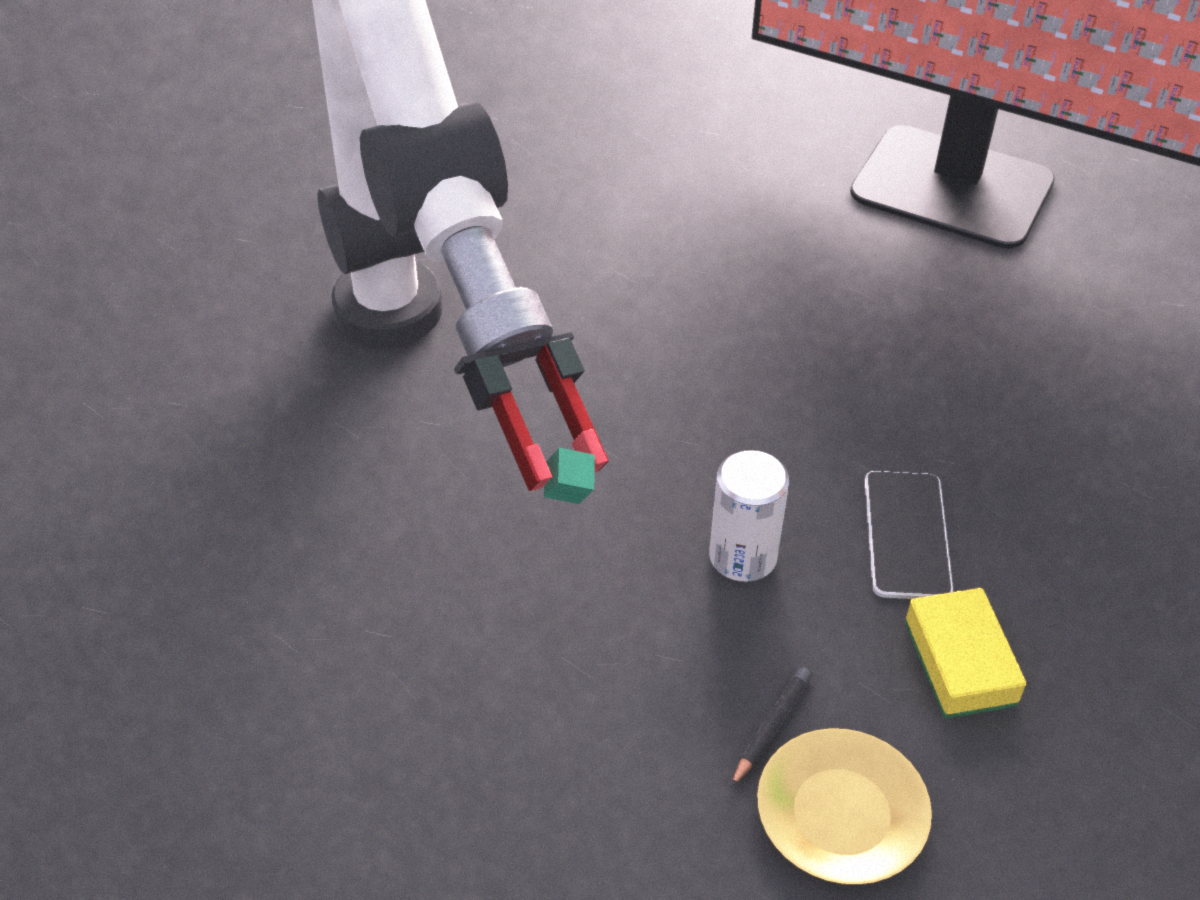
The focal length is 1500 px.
> what is distance of the monitor located at (1008, 67) to the camera
Answer in m.
It's 1.70 metres away.
> Please estimate how far the cube located at (570, 476) lies from the phone located at (907, 535). Answer in m.
Estimated: 0.43 metres.
> Which sits closer to the camera, the cube located at (570, 476) or the phone located at (907, 535), in this frame?
The cube is the nearer one.
> Report the depth value at the sponge located at (964, 653). Answer in m.
I'd say 1.34 metres.
> Where along the depth axis is the spot at pixel (542, 506), counting from the camera? Answer in m.
Estimated at 1.50 metres.
